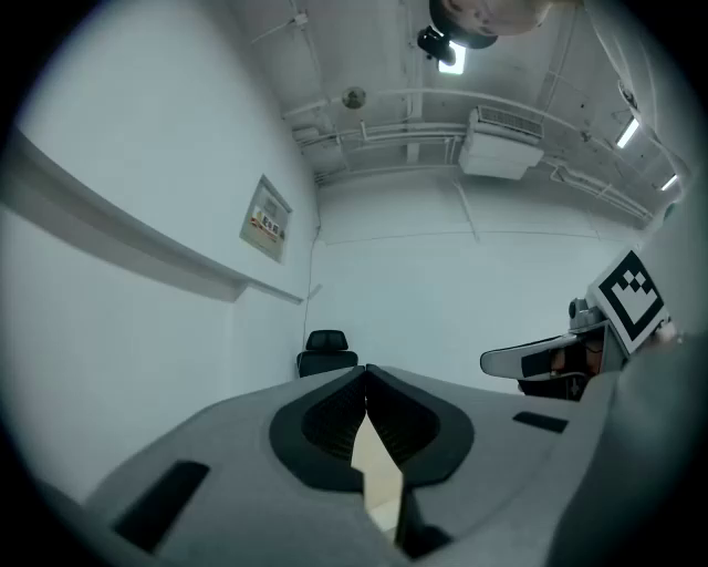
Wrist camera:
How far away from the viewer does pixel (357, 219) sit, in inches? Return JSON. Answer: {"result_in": 72}
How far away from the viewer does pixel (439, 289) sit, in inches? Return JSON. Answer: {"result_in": 57}
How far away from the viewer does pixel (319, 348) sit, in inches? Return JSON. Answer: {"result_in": 54}
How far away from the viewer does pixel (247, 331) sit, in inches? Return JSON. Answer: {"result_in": 36}
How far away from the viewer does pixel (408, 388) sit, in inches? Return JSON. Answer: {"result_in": 3}
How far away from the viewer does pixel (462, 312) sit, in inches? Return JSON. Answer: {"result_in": 53}
